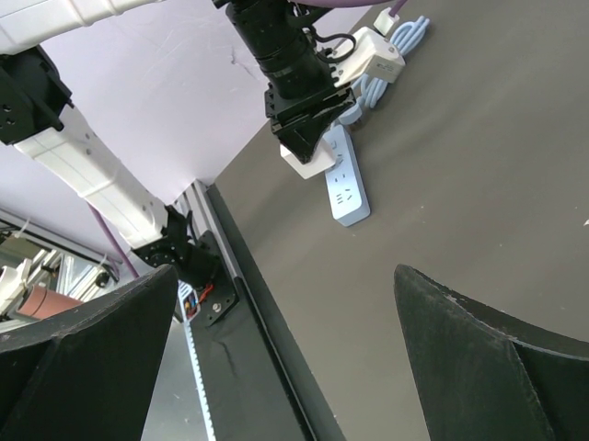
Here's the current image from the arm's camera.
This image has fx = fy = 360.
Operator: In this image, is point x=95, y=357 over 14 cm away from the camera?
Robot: nope
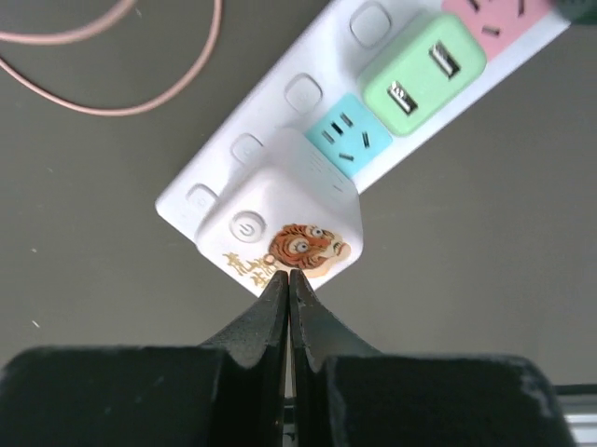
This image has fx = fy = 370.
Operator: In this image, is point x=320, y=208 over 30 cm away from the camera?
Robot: nope
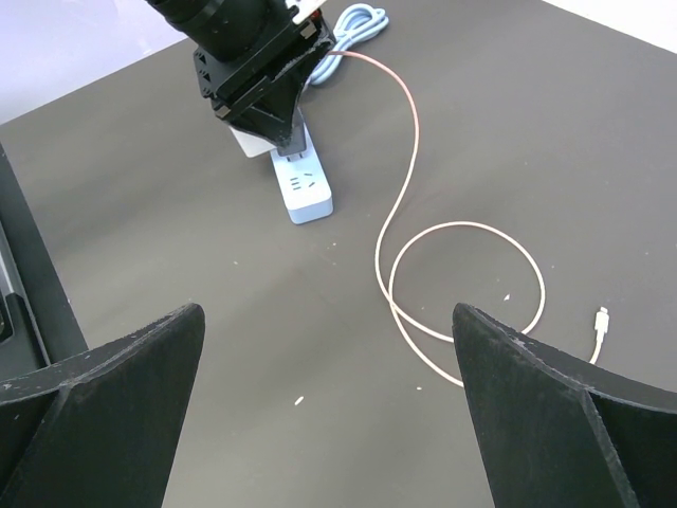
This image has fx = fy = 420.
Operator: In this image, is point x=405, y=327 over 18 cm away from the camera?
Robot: yep
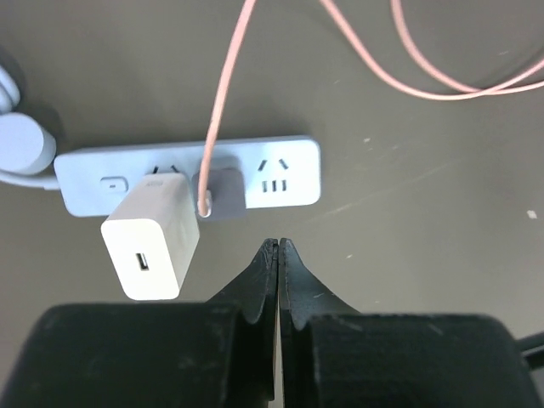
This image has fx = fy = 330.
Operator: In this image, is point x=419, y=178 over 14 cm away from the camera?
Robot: yep
